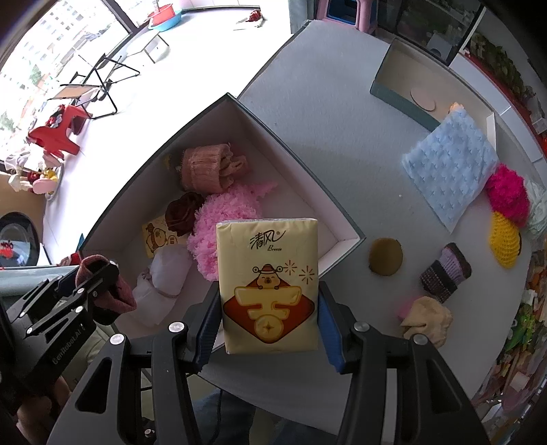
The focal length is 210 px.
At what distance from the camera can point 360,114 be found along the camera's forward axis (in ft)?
0.874

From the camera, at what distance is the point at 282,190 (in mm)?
269

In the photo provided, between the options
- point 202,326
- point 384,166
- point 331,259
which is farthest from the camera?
point 384,166

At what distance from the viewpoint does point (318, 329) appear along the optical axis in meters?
0.098

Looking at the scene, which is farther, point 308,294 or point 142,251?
point 142,251

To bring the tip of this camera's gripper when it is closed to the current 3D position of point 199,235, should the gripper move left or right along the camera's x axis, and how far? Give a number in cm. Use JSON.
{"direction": "left", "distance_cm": 7.5}

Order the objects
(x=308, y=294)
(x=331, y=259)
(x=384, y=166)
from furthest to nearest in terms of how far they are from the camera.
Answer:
1. (x=384, y=166)
2. (x=331, y=259)
3. (x=308, y=294)

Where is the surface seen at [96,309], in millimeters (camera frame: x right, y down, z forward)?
(-165, 73, 141)

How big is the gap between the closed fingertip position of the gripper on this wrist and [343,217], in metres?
0.092

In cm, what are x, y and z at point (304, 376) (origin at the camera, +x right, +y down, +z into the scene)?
(5.1, 20.4, 24.7)

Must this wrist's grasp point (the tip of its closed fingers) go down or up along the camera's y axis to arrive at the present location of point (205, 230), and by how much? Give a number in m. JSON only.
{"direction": "up", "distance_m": 0.040}

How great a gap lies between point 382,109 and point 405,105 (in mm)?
42

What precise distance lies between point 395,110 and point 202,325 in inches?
15.15

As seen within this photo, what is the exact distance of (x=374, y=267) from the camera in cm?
24.3

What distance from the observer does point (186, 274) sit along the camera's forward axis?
0.256m

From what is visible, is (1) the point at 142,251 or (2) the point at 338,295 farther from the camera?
(1) the point at 142,251

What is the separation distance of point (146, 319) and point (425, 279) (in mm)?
374

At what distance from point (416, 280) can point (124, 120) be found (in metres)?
1.635

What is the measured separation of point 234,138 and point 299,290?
23.9cm

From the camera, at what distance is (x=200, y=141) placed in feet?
0.737

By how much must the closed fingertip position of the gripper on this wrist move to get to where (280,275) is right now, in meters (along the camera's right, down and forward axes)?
(0.005, -0.016, -0.029)

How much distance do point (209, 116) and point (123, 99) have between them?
159.3 centimetres

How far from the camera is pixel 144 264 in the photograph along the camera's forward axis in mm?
284

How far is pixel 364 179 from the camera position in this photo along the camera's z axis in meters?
0.259

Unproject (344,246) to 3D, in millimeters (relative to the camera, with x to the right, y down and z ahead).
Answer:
(74, 12, 197)

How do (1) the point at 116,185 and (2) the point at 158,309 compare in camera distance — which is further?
(1) the point at 116,185

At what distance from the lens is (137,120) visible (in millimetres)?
995
